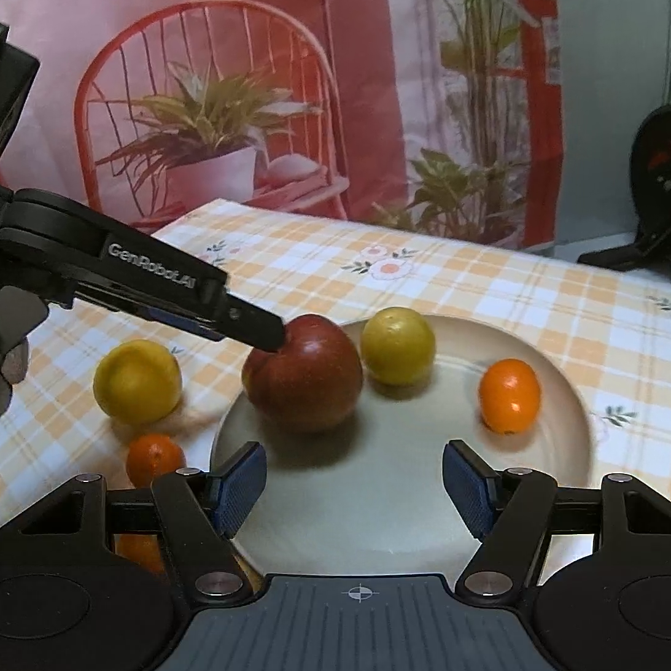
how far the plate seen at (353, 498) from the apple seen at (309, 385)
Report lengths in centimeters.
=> Looks like 6 cm.
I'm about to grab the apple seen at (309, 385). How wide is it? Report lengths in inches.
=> It measures about 2 in.
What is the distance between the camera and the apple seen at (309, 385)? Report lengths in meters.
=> Roughly 0.22 m from the viewpoint.
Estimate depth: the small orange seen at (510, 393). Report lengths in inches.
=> Roughly 9 in from the viewpoint.
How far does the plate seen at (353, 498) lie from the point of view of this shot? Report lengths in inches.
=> Estimated at 9 in.
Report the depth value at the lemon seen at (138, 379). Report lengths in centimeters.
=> Looks like 26 cm.
